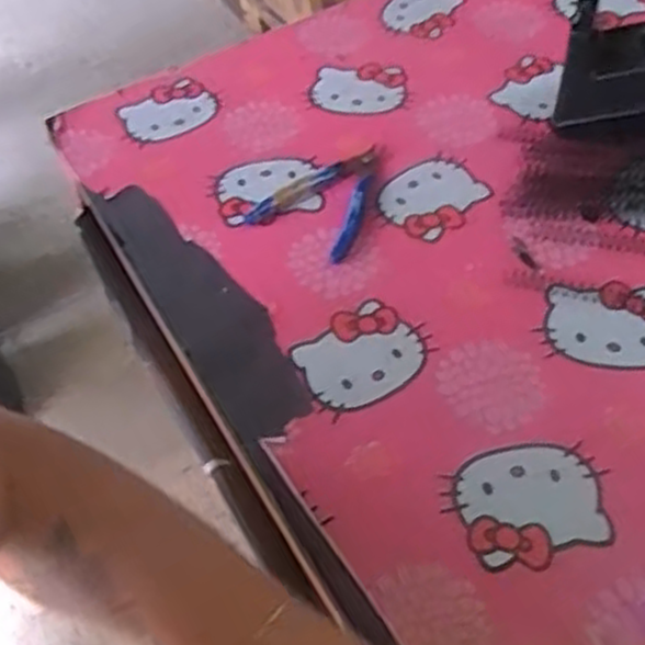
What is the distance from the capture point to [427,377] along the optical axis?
533 mm

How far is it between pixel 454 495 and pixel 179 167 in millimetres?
360

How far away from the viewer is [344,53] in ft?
2.492

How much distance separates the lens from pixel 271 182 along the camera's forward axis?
2.186 feet

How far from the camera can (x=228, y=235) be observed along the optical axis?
639mm

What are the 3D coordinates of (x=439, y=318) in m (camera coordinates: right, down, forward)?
(0.078, -0.002, 0.563)

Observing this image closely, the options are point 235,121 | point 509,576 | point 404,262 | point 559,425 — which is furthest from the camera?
point 235,121

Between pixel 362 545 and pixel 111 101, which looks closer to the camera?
pixel 362 545

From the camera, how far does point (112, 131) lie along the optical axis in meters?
0.736

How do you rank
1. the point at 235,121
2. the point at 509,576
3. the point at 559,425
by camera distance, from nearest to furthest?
the point at 509,576 → the point at 559,425 → the point at 235,121

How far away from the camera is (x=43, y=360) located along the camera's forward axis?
1819 millimetres

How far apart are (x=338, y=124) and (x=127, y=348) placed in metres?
1.183

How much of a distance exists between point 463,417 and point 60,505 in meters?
0.232

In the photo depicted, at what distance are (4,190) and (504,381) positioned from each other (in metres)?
1.878

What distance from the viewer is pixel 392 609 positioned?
1.464ft

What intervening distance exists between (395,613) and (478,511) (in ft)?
0.237

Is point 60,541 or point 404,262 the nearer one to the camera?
point 60,541

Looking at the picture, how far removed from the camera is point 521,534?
0.459 meters

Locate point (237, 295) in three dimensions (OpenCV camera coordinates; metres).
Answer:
(-0.057, -0.019, 0.600)

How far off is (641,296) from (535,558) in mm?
198

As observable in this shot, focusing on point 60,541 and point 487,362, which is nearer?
point 60,541

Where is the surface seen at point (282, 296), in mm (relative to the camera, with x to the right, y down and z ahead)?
(-26, -18, 593)

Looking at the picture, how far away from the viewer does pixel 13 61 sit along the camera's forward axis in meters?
2.623
